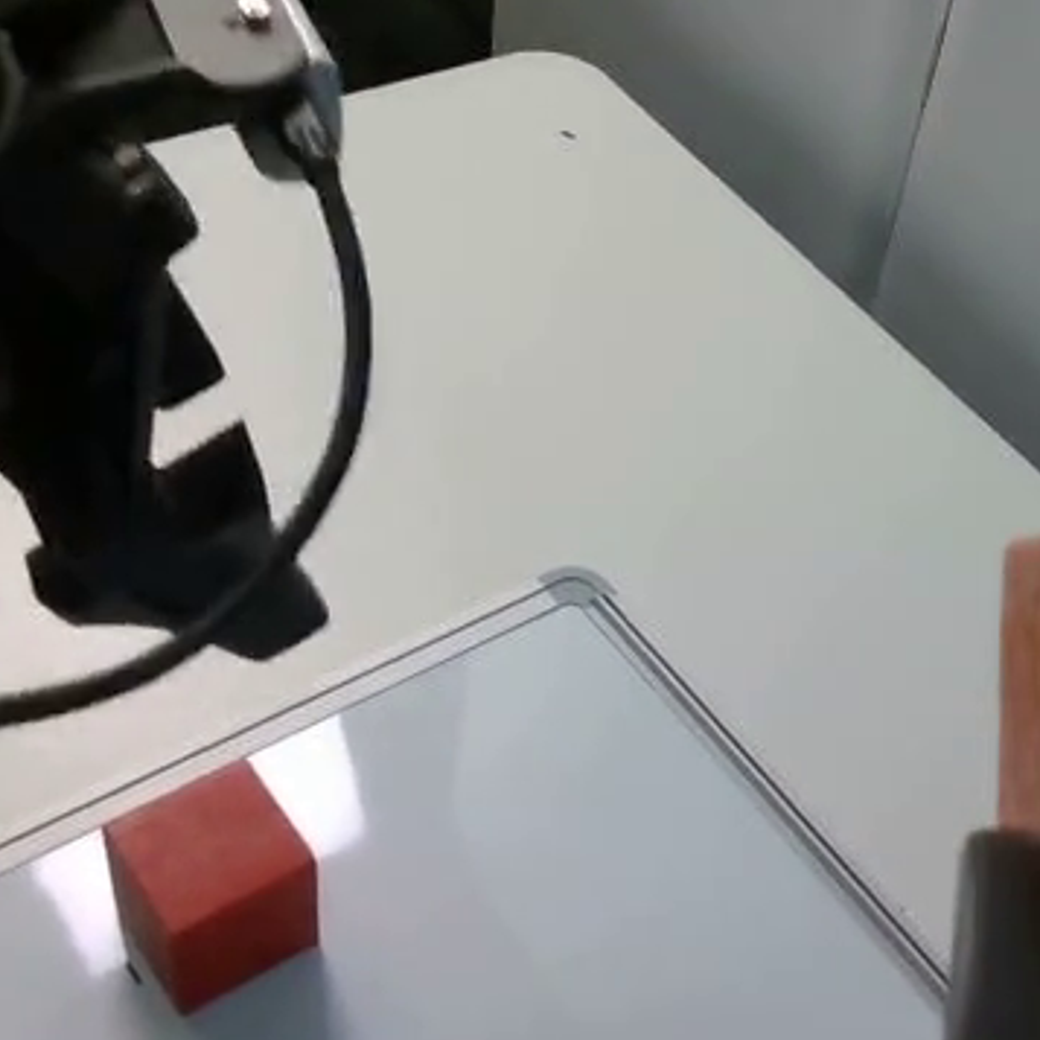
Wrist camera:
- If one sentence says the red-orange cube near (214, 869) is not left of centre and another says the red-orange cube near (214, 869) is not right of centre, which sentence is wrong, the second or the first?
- The first.
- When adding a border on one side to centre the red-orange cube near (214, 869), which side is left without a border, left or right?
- Right.
